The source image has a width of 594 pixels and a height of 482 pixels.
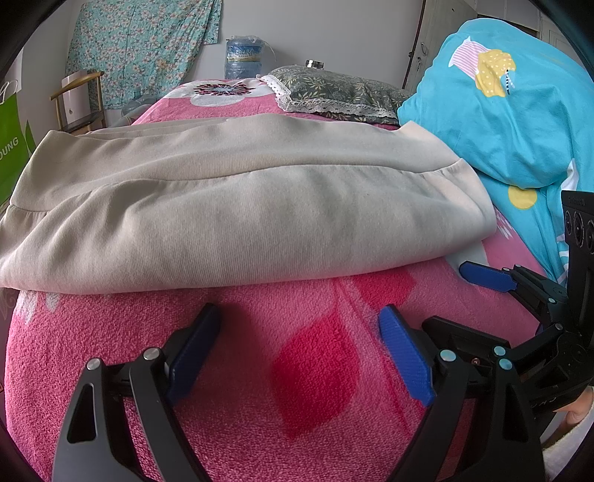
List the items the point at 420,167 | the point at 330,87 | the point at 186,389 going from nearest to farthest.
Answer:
the point at 186,389, the point at 420,167, the point at 330,87

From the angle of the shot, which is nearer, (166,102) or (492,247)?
(492,247)

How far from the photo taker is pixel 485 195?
19.6 centimetres

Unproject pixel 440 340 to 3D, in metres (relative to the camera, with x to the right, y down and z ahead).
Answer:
(0.080, 0.050, 0.100)

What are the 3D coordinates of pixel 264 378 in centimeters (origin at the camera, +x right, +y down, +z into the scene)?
(-1.4, 5.8, 9.1)

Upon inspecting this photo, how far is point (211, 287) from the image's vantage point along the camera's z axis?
4.21 inches

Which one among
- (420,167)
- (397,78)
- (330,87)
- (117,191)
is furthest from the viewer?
(397,78)

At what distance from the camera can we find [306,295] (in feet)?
0.394

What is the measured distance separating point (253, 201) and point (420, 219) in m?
0.101

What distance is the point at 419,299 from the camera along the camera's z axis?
0.126 meters

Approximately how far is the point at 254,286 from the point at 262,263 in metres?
0.029

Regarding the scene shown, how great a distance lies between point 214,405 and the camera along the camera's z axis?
7.8 cm

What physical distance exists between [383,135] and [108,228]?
24.7 centimetres

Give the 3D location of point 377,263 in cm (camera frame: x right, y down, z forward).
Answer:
(4.3, 0.7, 11.7)

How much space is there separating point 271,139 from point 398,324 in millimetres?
144

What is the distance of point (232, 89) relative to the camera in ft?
1.268

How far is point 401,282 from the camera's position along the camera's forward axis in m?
0.131

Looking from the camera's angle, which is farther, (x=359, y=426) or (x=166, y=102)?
(x=166, y=102)

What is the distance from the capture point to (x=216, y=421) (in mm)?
73

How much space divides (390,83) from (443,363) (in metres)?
2.221

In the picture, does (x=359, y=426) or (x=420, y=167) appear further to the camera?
(x=420, y=167)

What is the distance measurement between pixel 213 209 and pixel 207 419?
0.306 ft

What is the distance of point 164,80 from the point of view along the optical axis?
1117 millimetres
